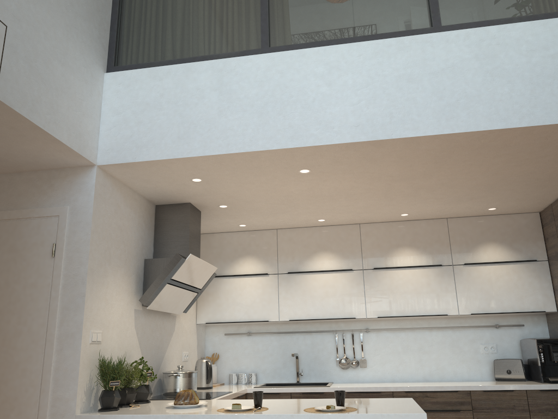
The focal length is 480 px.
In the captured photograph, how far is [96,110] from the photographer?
3292 mm

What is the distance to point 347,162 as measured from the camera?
10.8 ft

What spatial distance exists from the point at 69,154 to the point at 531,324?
4.39 metres

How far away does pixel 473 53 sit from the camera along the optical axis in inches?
118

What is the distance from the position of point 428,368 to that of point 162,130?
344cm

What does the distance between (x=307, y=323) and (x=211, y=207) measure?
5.62ft

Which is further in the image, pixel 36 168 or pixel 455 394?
pixel 455 394

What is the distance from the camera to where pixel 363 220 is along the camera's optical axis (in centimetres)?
482

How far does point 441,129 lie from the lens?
291 cm

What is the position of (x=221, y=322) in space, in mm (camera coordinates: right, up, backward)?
(-582, -1146, -4896)

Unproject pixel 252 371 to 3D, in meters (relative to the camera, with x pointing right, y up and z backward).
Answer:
(-0.28, -1.69, -5.04)

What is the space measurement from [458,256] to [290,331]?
1854 mm

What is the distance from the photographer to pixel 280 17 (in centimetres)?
337

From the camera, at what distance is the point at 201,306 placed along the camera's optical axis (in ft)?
16.4

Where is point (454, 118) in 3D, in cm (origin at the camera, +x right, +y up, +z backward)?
(106, 55, -291)

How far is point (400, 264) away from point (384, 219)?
1.55 feet

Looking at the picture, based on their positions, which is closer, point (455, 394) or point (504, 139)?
point (504, 139)

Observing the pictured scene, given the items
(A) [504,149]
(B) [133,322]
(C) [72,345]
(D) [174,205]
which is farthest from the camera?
(D) [174,205]

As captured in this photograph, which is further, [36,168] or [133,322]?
[133,322]

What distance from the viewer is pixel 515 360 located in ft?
14.6

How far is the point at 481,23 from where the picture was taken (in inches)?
121

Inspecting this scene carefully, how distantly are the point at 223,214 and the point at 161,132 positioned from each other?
1.41 metres

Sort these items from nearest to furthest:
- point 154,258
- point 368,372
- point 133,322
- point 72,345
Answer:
point 72,345
point 133,322
point 154,258
point 368,372
